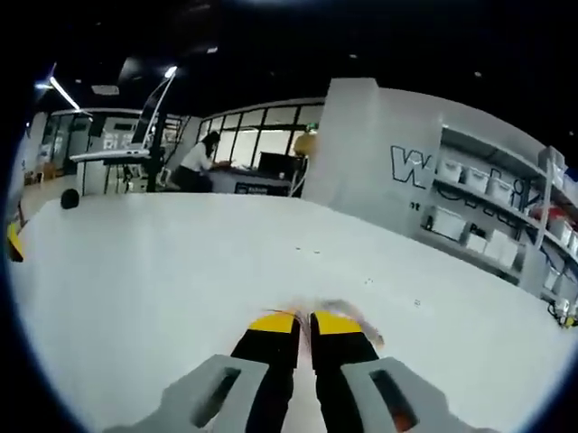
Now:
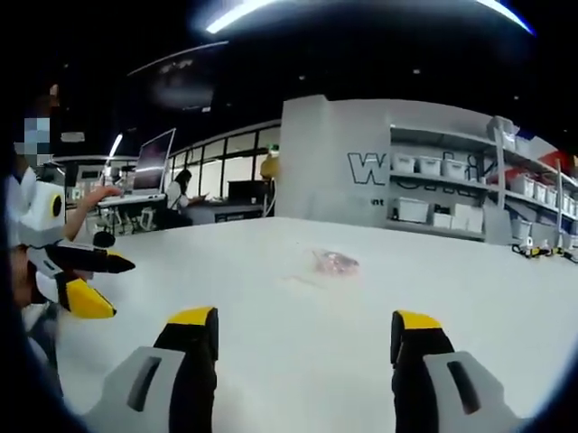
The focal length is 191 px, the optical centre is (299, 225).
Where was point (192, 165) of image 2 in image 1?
[228, 131]
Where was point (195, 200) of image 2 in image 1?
[221, 165]
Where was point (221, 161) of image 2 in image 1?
[258, 131]
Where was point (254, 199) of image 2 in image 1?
[282, 174]
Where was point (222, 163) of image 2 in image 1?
[258, 133]
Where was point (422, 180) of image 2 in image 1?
[464, 193]
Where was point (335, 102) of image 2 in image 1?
[386, 89]
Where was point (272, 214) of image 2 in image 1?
[298, 194]
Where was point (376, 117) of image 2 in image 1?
[427, 114]
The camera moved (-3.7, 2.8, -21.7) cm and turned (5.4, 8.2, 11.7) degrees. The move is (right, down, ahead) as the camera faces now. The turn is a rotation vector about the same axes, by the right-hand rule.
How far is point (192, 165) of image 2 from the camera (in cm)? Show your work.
Match in image 1: (228, 131)
Lens distortion: too large to triangulate
Depth: about 481.2 cm
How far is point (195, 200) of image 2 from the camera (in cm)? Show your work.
Match in image 1: (221, 165)
Lens distortion: too large to triangulate
Depth: about 250.0 cm
